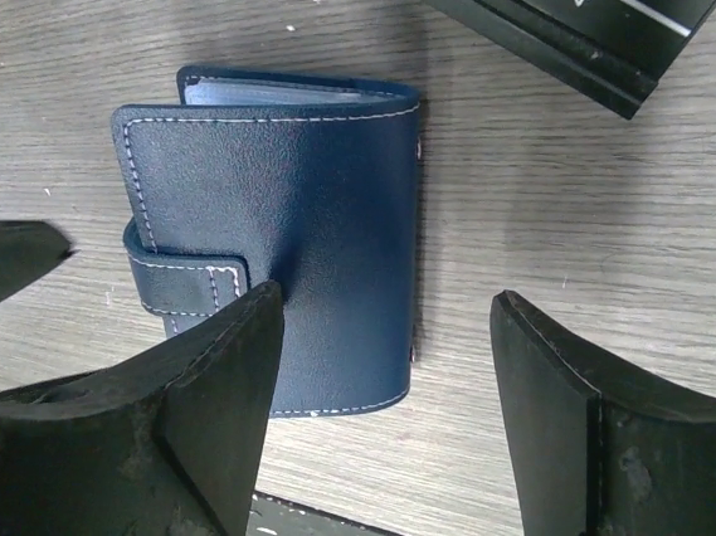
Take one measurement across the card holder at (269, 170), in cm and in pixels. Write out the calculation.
True size ≈ 8.1 cm
Opposite edges: (124, 238), (414, 246)
Size in the image = √((414 − 124)² + (246 − 238)²) = 290 px
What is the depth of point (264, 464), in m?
0.27
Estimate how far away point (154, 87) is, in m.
0.18
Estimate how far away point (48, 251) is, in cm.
15.8
